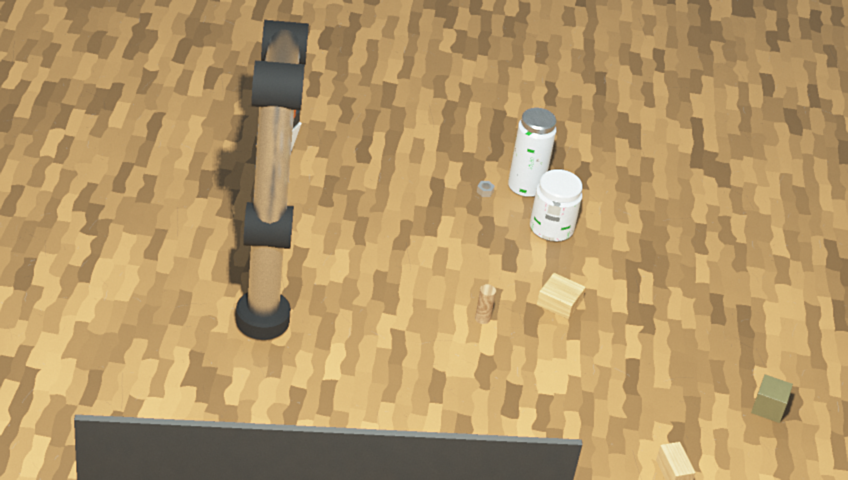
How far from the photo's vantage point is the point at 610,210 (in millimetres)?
2867

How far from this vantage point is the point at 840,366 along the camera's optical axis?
2.645 metres

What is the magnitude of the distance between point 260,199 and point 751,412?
2.662 ft

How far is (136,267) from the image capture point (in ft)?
8.650

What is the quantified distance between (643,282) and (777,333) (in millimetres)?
229

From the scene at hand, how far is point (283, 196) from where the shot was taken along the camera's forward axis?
7.871ft

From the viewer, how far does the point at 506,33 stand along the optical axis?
322.5 centimetres

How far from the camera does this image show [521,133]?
279.1 centimetres

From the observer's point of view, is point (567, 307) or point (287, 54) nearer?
point (287, 54)

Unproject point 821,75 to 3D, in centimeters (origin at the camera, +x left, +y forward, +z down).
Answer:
(-76.7, 323.6, -31.7)

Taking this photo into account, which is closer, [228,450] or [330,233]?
[228,450]

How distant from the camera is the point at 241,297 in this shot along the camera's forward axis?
2564 mm

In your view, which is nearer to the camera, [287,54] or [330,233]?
[287,54]

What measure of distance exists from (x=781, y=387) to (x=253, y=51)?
1.170 meters

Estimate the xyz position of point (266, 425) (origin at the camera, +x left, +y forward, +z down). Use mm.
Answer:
(169, 1800, 199)

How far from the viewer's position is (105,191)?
2.761 metres

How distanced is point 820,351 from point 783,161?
1.569ft
